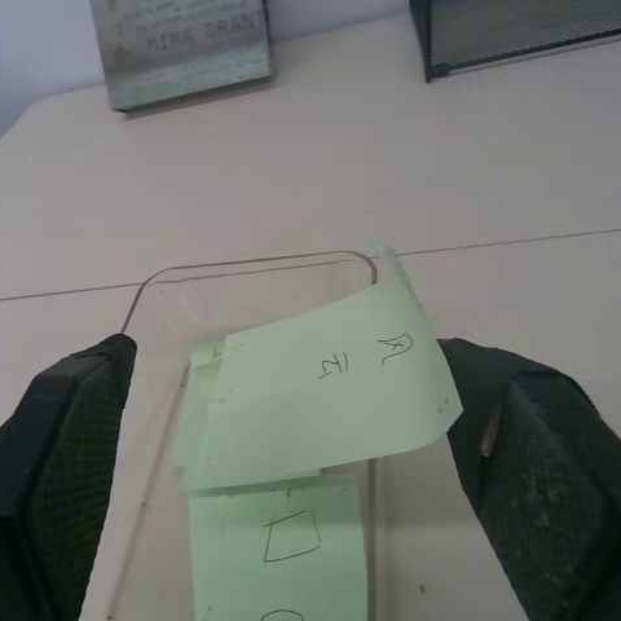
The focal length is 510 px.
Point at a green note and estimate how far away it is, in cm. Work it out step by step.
Position in the image: (278, 553)
Opposite edges: (191, 555), (363, 547)
Apparent size = sqrt((363 - 191)^2 + (555 - 547)^2) = 172 px
True size ≈ 5.7 cm
Distance from the camera = focal length * true size / apparent size = 510 * 5.7 / 172 = 16.9 cm
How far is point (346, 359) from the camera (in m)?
0.121
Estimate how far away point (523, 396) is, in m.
0.070
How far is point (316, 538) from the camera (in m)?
0.167
